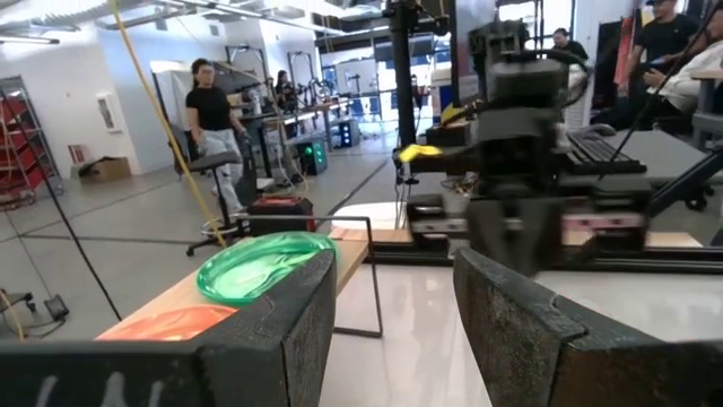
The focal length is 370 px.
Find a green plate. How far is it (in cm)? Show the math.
Pixel: (262, 266)
Edge pixels: (203, 295), (310, 233)
Apparent span = sqrt((310 - 203)^2 + (295 - 233)^2) = 124 px
Real span: about 14.6 cm
Distance from the camera = focal length * real span / apparent span = 370 * 14.6 / 124 = 43.6 cm
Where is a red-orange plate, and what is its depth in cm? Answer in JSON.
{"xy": [176, 323], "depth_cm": 32.6}
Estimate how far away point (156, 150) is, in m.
5.297
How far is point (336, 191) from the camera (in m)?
3.561
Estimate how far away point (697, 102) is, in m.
2.361
